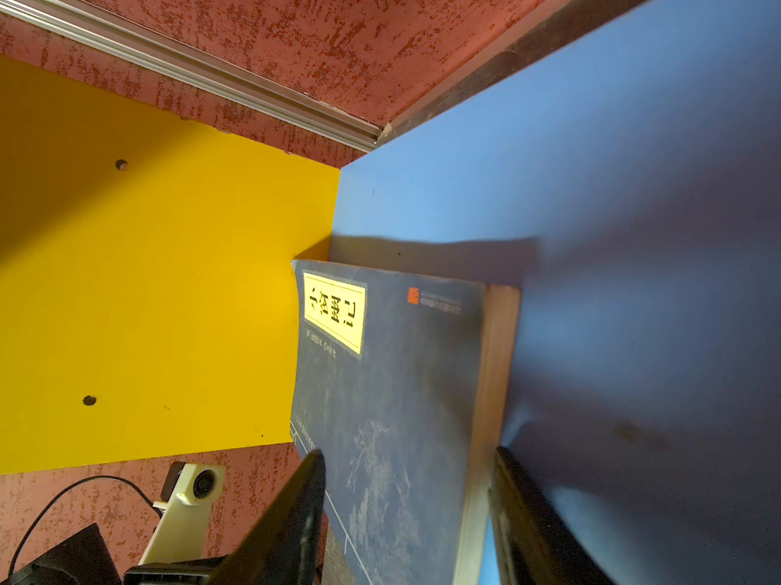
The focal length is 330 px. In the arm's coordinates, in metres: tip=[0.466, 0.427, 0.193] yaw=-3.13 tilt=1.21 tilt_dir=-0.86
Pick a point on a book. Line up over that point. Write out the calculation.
Book: at (403, 341)
Spot straight below the gripper: (444, 465)
Offset right in the picture ≈ -0.018 m
Offset up in the picture ≈ 0.038 m
Picture right, in the arm's axes = (cos(yaw), sin(yaw)) = (cos(-3.13), sin(-3.13)) = (-1.000, -0.012)
Picture up, in the arm's axes = (-sin(yaw), cos(yaw)) = (0.012, -1.000)
Move = offset right × picture right + offset up × picture up = -0.018 × (-1.000, -0.012) + 0.038 × (0.012, -1.000) = (0.018, -0.038) m
Target = tip + move = (0.466, 0.427) + (0.018, -0.038) = (0.484, 0.389) m
Length of the move = √(0.018² + (-0.038)²) = 0.042 m
Lined up already (within 0.02 m)? 0.042 ≥ 0.02, so no
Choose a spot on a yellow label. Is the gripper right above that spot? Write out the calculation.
Yellow label: at (335, 302)
Spot straight below the gripper: (444, 465)
Offset right in the picture ≈ -0.083 m
Offset up in the picture ≈ 0.068 m
Picture right, in the arm's axes = (cos(yaw), sin(yaw)) = (cos(-3.13), sin(-3.13)) = (-1.000, -0.012)
Picture up, in the arm's axes = (-sin(yaw), cos(yaw)) = (0.012, -1.000)
Move = offset right × picture right + offset up × picture up = -0.083 × (-1.000, -0.012) + 0.068 × (0.012, -1.000) = (0.084, -0.067) m
Target = tip + move = (0.466, 0.427) + (0.084, -0.067) = (0.550, 0.360) m
Length of the move = √(0.084² + (-0.067)²) = 0.107 m
Lined up (within 0.02 m)? 0.107 ≥ 0.02, so no
